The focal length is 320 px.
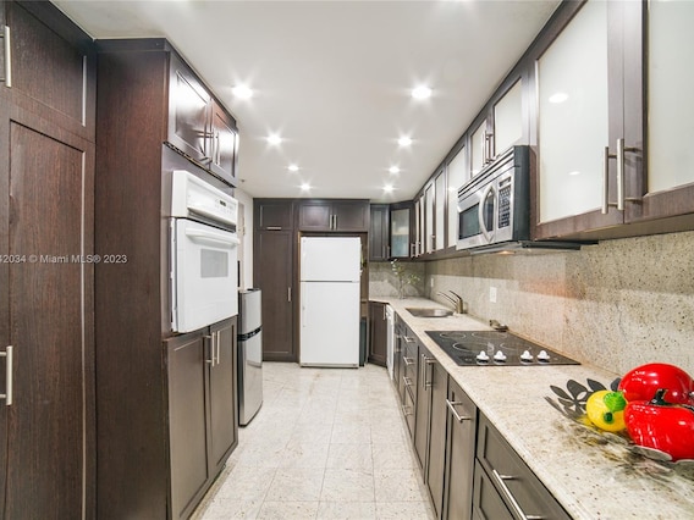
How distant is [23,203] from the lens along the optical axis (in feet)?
4.06

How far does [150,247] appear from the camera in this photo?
153 centimetres

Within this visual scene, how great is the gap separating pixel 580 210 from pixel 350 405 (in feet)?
9.20

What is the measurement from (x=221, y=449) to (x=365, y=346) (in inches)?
105

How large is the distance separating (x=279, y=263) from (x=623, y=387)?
4.16 meters

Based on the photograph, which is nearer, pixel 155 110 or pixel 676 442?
pixel 676 442

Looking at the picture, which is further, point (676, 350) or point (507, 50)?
point (507, 50)

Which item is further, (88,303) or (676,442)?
(88,303)

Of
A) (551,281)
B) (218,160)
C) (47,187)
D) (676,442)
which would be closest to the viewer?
(676,442)

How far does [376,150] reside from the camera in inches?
108

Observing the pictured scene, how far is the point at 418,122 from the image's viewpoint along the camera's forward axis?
219cm

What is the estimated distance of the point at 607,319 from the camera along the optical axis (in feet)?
4.10

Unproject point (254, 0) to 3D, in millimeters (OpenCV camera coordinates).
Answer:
(-346, -985, 1235)

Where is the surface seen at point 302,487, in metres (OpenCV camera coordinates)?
(-0.27, 1.42, 2.01)

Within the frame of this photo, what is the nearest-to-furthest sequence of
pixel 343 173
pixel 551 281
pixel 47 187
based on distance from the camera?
pixel 47 187, pixel 551 281, pixel 343 173

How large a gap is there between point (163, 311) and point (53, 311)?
378mm

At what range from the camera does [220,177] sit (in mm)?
2057

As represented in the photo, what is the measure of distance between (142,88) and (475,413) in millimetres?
1966

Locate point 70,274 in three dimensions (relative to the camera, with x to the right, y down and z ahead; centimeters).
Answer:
(-118, 6, 144)

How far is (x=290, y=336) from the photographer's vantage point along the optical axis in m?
4.59

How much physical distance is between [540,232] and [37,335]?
2014mm

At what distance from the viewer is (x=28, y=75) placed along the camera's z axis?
4.10ft

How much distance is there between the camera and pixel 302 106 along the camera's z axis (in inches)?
79.8
